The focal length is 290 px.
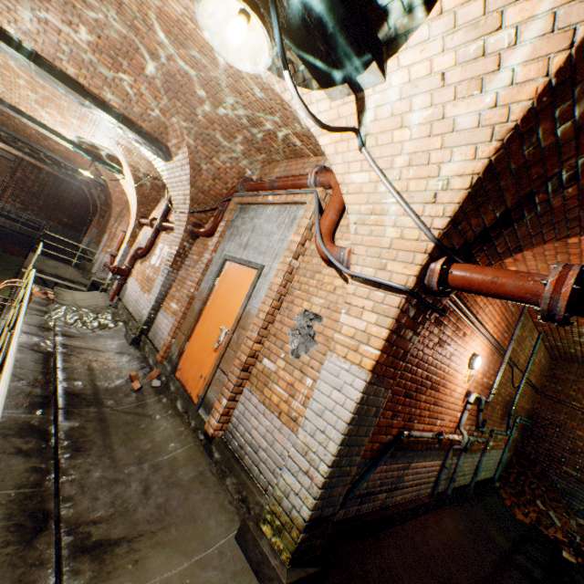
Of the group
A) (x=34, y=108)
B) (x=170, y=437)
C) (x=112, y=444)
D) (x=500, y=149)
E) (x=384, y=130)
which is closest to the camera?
(x=500, y=149)

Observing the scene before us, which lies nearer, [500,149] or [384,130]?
[500,149]

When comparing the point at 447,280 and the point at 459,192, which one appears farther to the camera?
the point at 447,280

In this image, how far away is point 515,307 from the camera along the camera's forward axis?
17.7 ft

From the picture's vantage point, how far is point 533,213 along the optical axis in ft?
7.73

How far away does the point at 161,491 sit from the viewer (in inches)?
118

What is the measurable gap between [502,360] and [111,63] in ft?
26.7

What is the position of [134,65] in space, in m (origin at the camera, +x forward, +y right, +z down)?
(4.12, -2.22, -3.20)

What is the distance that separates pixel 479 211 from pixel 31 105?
10.6 m

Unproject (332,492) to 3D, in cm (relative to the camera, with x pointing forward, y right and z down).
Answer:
(247, 34, 169)

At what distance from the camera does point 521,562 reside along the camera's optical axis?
5074 millimetres

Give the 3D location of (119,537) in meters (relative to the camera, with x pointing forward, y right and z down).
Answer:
(2.45, -1.45, 2.06)

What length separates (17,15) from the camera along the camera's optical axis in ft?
12.8

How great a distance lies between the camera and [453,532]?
15.0ft

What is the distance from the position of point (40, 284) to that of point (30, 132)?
640 cm

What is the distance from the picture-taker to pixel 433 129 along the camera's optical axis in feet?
6.75

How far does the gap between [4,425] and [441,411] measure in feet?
17.8

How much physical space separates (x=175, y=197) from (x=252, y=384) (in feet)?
16.3

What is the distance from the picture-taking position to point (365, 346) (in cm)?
247

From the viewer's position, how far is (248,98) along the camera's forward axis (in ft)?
12.4

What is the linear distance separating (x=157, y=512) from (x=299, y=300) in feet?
8.32

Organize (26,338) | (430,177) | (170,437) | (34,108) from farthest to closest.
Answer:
(34,108)
(26,338)
(170,437)
(430,177)

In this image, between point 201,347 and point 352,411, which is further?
point 201,347
